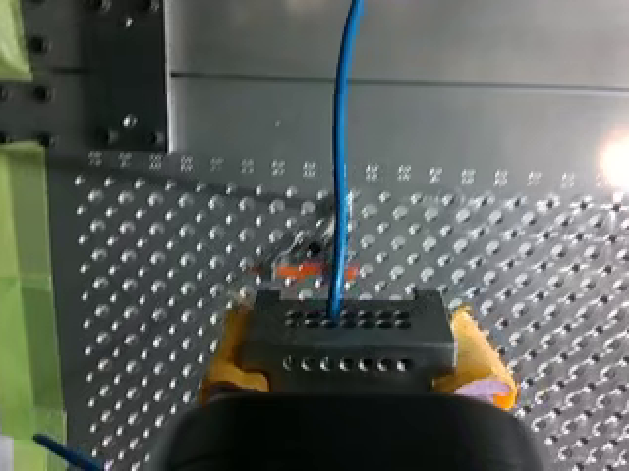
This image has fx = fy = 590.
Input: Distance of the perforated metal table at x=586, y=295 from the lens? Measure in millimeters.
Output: 371mm
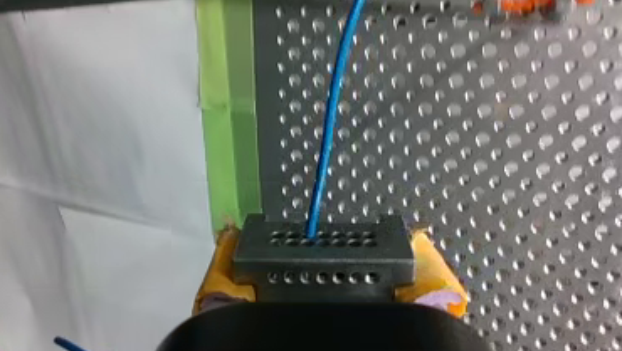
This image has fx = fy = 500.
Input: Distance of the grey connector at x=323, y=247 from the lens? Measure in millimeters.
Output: 119mm
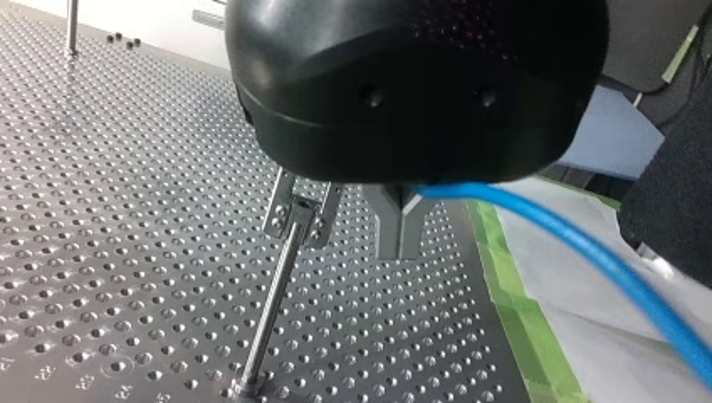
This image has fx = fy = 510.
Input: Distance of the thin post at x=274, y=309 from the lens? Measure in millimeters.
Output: 268mm
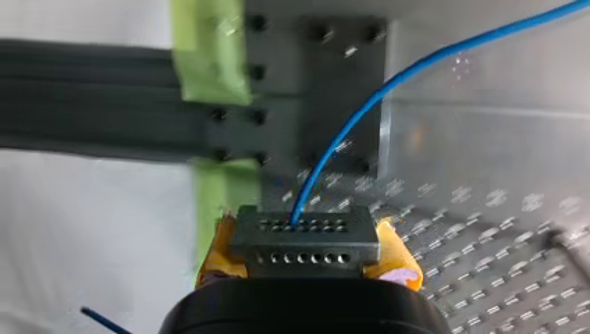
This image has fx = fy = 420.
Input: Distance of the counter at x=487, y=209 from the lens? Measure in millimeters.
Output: 258mm
